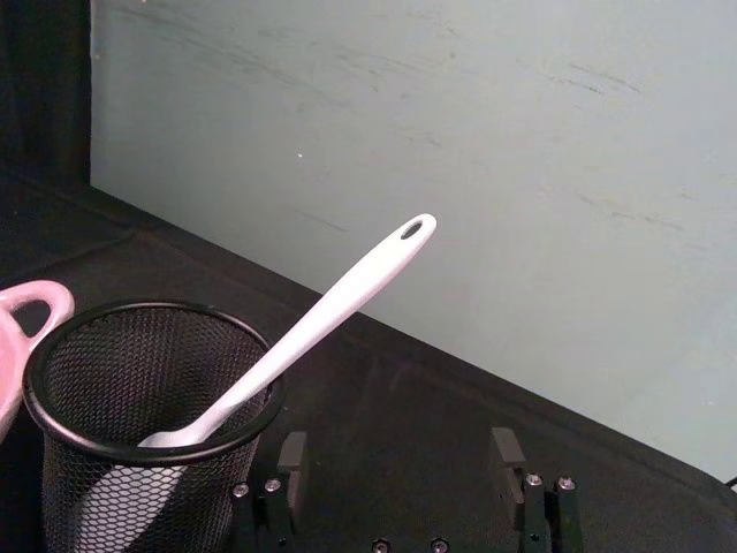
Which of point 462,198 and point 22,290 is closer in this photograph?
point 22,290

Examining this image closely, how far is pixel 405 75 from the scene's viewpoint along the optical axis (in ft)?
2.106

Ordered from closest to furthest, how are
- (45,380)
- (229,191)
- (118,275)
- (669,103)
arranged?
(45,380), (118,275), (669,103), (229,191)

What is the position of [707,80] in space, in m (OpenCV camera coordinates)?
(0.407, -0.237, 0.539)

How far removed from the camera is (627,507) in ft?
1.068

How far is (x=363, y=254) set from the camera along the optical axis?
0.762 m

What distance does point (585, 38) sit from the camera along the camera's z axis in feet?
1.842

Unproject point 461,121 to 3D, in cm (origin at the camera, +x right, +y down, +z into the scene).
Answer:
(13.2, -22.1, 64.1)

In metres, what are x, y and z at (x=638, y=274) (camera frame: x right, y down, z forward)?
(0.385, -0.003, 0.641)

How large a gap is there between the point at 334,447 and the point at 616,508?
208mm

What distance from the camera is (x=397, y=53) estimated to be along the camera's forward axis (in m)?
0.635

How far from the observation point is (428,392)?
0.370 m

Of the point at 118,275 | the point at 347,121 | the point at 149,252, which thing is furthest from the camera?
the point at 347,121

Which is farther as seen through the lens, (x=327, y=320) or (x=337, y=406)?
(x=337, y=406)

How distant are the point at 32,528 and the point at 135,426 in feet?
0.194

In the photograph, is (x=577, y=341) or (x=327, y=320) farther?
(x=577, y=341)

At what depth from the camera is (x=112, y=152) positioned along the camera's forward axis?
2.763 feet

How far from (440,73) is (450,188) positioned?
0.161 metres

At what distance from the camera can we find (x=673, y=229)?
0.608 m

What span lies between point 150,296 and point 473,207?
1.548 feet

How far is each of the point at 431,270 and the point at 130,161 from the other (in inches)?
23.16

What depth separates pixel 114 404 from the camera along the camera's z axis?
0.205 m

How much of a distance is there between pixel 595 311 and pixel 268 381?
24.63 inches
